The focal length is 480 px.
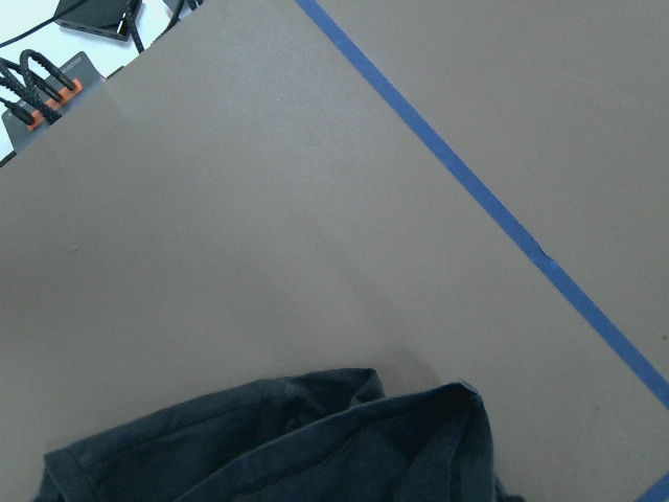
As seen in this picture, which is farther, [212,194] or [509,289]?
[212,194]

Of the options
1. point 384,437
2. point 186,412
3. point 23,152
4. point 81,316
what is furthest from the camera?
point 23,152

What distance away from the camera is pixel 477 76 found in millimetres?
301

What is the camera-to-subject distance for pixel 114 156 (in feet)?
1.05

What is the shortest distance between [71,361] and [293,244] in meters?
0.16

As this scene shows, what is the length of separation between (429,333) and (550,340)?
6.7cm

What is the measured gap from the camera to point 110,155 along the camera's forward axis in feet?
1.05

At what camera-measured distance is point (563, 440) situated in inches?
10.37

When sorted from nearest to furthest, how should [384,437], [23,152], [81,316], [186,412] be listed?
[384,437], [186,412], [81,316], [23,152]

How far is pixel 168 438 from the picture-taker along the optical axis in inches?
11.13

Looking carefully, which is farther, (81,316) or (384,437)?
(81,316)

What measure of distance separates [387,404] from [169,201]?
7.21 inches

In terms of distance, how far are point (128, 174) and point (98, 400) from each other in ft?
0.47

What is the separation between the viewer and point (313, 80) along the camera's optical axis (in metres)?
0.31

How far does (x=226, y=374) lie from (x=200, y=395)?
0.02 meters

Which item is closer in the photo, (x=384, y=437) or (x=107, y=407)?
(x=384, y=437)

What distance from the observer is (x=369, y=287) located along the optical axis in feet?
0.94

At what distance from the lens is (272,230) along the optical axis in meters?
0.30

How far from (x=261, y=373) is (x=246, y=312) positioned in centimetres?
3.8

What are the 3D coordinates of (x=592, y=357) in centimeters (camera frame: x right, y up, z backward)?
(14.2, -6.0, -26.8)

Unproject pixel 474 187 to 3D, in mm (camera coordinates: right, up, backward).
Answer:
(83, 37, -290)

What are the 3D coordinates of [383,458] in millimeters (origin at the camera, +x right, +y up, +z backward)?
(25, -112, -260)

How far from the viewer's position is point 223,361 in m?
0.29
